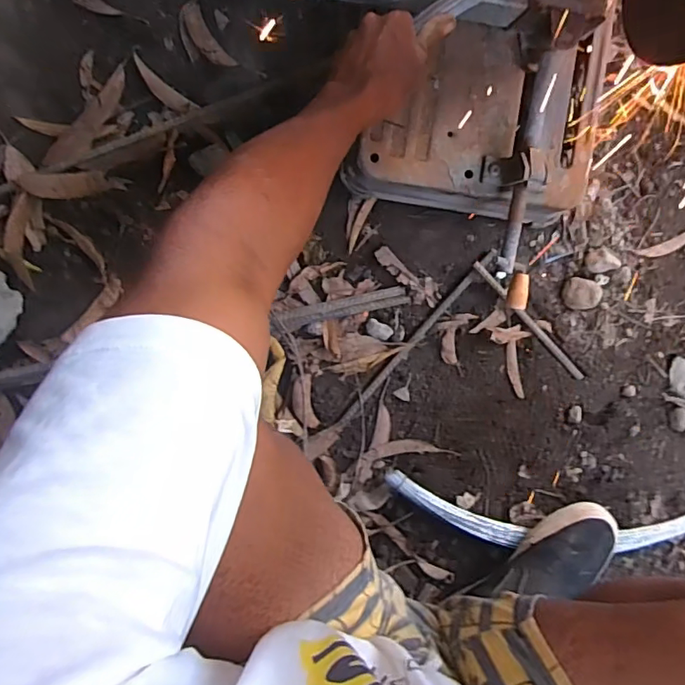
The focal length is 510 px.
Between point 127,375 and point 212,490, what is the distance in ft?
0.198

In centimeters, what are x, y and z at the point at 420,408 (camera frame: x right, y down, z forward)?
(10.2, 8.5, 66.1)

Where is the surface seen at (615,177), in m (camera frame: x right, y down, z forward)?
(0.352, -0.213, 0.638)

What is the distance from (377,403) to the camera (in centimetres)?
65.6

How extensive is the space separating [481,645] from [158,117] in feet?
2.119

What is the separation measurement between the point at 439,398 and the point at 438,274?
161mm

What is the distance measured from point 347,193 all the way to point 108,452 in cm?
49.8

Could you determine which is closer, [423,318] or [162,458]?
[162,458]

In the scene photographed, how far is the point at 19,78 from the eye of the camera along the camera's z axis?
0.587 m

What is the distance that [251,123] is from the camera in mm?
609

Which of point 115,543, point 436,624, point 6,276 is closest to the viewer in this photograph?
point 115,543

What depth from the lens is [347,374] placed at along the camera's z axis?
0.641 meters

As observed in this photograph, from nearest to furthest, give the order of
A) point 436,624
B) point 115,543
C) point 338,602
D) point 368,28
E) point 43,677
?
point 43,677, point 115,543, point 338,602, point 368,28, point 436,624

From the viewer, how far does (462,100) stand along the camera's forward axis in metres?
0.542

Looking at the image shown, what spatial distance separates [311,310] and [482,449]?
0.951ft

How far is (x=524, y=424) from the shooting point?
2.191ft

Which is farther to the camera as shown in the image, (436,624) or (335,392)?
(335,392)

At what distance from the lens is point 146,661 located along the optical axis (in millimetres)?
167

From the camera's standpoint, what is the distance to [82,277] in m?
0.618

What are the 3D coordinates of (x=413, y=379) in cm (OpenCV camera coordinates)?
(9.3, 4.7, 65.7)

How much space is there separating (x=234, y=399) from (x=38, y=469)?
80mm

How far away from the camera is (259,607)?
12.60 inches

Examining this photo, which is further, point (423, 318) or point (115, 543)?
point (423, 318)
